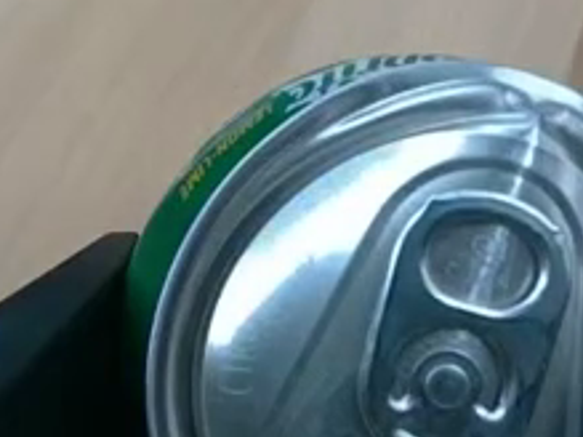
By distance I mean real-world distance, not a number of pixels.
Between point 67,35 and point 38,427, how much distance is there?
7.06 inches

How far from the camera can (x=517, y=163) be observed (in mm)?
79

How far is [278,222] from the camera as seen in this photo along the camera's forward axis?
0.081 m

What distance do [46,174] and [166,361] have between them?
0.156 metres

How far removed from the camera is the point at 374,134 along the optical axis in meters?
0.081

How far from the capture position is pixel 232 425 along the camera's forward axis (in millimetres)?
80

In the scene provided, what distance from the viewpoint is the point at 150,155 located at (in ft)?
0.752

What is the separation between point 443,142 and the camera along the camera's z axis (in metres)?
0.080

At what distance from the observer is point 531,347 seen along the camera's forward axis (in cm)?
7.9

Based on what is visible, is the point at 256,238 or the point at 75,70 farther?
the point at 75,70

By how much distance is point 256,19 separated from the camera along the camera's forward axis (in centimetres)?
24.2

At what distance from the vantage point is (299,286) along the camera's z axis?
80mm

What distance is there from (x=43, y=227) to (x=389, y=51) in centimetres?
10.7

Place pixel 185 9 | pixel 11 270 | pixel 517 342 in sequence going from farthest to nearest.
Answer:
pixel 185 9, pixel 11 270, pixel 517 342

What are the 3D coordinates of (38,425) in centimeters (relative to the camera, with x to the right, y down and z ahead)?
(-2.1, 1.7, 7.6)

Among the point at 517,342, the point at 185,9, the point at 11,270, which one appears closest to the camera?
the point at 517,342

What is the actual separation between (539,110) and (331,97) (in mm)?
20

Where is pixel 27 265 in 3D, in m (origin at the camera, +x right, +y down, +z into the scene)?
(-0.065, 0.011, 0.219)

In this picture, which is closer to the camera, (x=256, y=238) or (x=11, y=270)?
(x=256, y=238)

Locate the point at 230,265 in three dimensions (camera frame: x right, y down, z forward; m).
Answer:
(-0.006, 0.004, 0.082)

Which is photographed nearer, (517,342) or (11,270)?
(517,342)

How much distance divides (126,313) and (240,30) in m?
0.161
